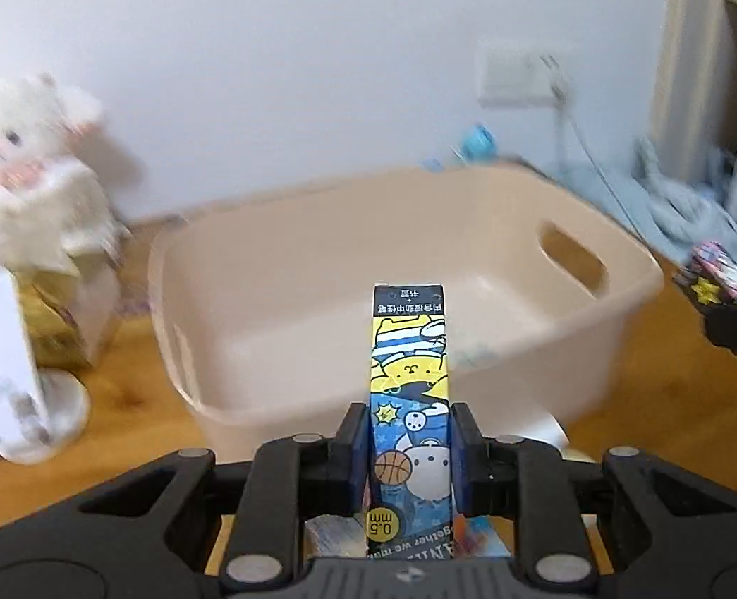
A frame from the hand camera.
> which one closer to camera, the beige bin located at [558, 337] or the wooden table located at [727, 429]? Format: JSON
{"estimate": "beige bin"}
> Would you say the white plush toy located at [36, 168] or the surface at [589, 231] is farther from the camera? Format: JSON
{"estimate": "white plush toy located at [36, 168]"}
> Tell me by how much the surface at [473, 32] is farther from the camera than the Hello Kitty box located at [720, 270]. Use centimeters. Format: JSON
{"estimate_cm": 44.4}
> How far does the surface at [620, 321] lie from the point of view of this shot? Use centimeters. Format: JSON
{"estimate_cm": 28.0}
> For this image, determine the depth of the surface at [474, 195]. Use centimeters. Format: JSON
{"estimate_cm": 43.5}
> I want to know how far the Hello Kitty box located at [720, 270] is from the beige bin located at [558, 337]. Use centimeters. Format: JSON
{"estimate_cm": 8.9}
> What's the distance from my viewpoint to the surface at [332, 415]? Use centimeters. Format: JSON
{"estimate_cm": 21.8}
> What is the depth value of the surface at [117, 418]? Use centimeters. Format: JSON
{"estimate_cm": 36.1}
